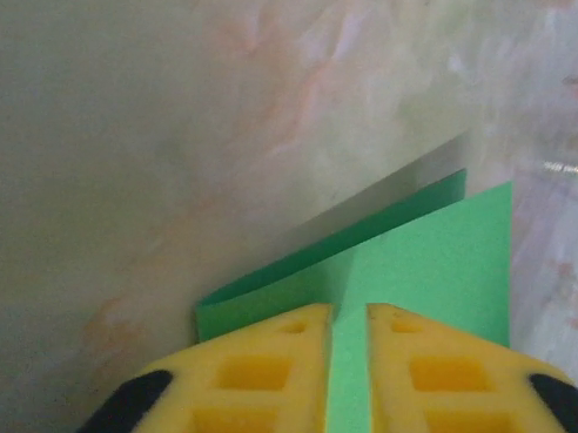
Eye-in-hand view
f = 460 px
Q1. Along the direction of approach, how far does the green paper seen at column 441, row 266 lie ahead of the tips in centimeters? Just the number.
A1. 1.8

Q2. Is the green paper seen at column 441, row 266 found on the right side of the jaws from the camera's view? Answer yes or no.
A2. Yes

